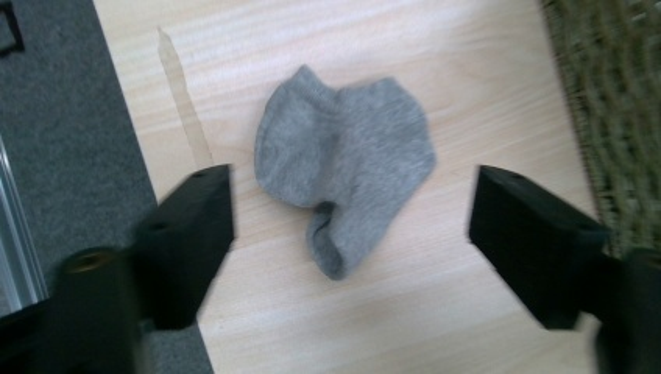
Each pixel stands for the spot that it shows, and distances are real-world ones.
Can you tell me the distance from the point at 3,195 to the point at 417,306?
1.02 m

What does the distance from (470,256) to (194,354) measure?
856mm

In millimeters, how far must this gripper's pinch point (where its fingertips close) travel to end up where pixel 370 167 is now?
56

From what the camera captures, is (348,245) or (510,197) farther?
(348,245)

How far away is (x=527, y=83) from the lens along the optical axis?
7.39 inches

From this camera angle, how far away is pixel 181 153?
0.614ft

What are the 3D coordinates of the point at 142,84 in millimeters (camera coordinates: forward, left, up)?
(186, 104, 57)

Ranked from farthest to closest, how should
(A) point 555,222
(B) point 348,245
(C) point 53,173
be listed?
(C) point 53,173 → (B) point 348,245 → (A) point 555,222

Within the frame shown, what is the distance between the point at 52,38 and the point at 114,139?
27.8 cm

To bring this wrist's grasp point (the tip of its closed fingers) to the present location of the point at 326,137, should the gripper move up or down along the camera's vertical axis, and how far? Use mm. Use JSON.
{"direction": "up", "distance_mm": 27}

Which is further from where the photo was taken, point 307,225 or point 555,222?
point 307,225

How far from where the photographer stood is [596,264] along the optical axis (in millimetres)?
70

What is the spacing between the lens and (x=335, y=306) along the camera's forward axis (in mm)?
192

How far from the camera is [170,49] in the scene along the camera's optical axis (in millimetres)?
185

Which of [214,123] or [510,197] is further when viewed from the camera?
[214,123]

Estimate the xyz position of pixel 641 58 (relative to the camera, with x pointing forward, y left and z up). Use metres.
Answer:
(0.142, -0.132, 0.055)

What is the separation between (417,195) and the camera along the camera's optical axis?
19.0cm

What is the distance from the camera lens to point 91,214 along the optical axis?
811 mm

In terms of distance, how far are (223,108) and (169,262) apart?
5.28 inches

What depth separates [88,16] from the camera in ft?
2.60

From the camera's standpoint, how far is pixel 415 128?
170mm

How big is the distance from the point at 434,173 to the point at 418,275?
5.8 cm

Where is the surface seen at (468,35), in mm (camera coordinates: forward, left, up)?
(187, -76, 85)

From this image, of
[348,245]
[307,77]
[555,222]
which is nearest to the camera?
[555,222]

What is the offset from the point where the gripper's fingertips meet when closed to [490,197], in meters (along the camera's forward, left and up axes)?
(-0.018, -0.034, -0.001)

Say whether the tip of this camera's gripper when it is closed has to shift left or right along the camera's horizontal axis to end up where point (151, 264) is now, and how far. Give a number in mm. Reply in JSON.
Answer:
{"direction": "left", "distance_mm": 46}

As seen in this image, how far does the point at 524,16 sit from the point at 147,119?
217 mm
